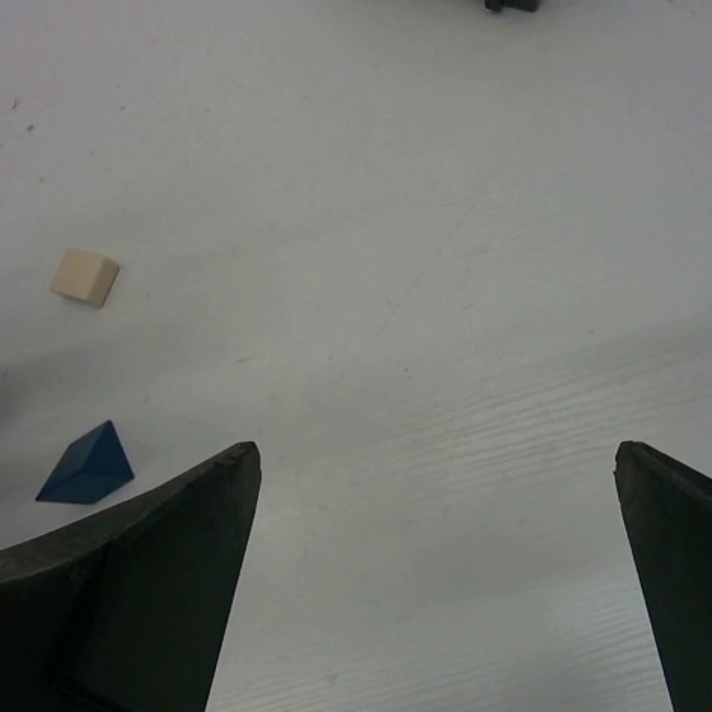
<question>Suppose I mirror this picture across its horizontal axis. Would the blue block at 86,464 then appear on the left or right?</question>
<answer>left</answer>
<question>Say the blue block at 86,464 is blown leftward. Does it drift toward the middle or the edge of the image?</question>
<answer>the edge</answer>
